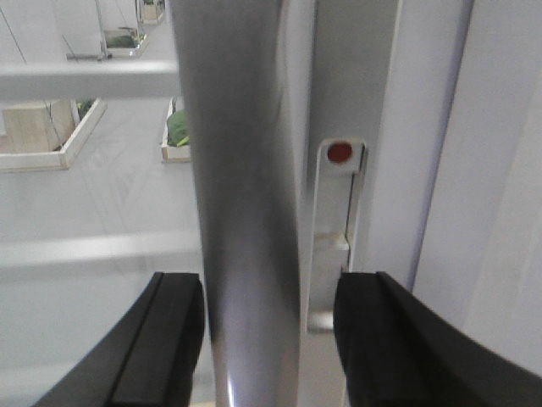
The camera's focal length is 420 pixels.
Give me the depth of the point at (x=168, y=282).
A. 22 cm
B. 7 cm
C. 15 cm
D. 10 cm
D
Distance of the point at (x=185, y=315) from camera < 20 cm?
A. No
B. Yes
B
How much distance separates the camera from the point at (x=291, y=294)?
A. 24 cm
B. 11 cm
B
